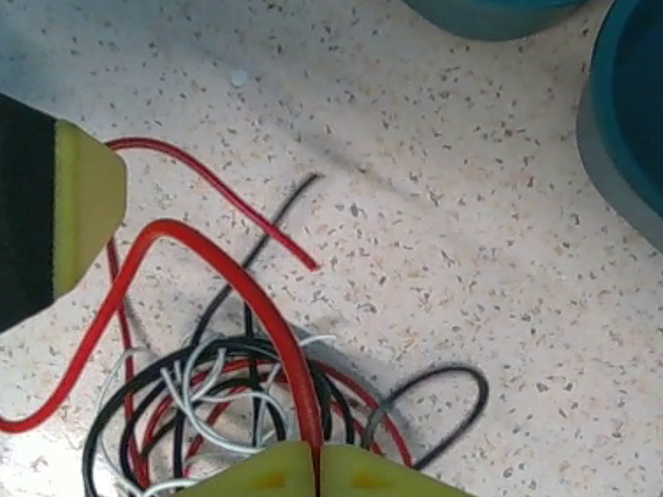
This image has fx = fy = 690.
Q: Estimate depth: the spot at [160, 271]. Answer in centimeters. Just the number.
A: 27.5
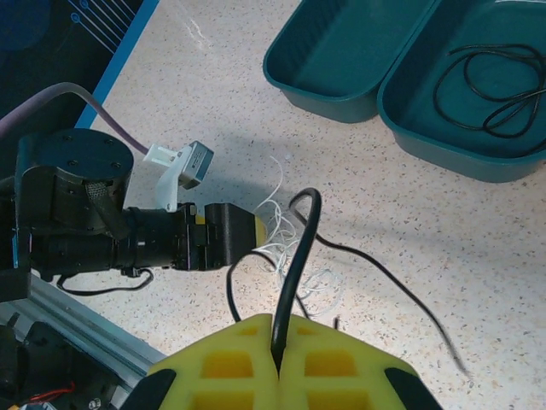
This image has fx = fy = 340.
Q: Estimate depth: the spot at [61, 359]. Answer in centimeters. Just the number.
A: 42.3
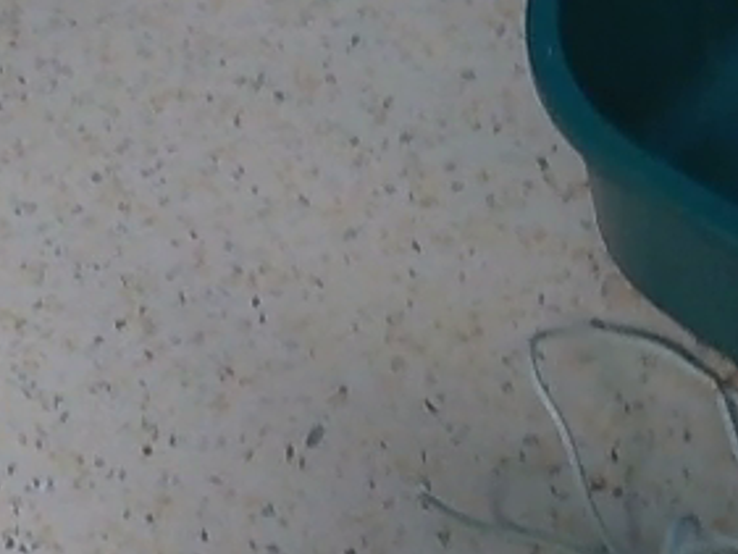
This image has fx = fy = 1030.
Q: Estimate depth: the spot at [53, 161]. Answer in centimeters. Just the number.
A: 29.8
